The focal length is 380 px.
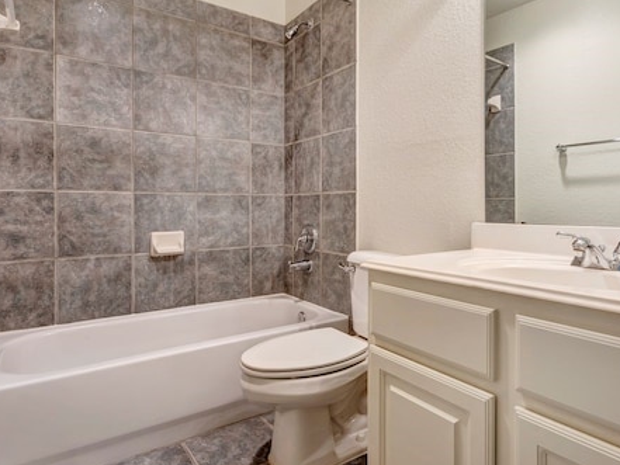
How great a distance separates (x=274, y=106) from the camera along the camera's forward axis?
243cm

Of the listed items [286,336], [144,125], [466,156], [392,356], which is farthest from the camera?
[144,125]

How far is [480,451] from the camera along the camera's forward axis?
81 cm

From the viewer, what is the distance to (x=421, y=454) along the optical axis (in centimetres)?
96

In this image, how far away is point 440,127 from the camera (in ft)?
4.74

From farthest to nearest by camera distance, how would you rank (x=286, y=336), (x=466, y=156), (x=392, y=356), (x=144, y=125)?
(x=144, y=125)
(x=286, y=336)
(x=466, y=156)
(x=392, y=356)

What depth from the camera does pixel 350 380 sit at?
1424 mm

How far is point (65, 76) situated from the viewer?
189 centimetres

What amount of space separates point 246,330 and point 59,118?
146cm

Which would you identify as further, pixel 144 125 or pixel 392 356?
pixel 144 125

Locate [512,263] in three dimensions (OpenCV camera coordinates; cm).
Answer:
(59, 9, 106)

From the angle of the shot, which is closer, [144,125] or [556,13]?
[556,13]

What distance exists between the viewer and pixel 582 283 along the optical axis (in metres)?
0.93

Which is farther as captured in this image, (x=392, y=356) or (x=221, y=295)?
(x=221, y=295)

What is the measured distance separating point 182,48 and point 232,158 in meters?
0.65

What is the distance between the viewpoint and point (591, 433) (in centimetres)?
63

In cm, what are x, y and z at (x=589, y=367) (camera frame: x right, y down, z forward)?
(47, 22, 62)

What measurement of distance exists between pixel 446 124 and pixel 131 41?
167cm

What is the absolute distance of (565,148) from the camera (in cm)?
113

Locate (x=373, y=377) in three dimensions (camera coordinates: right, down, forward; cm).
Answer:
(19, 41, 111)

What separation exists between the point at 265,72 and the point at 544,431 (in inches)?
90.2

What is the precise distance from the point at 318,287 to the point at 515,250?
121 centimetres

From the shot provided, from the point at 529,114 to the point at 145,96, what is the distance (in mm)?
1853
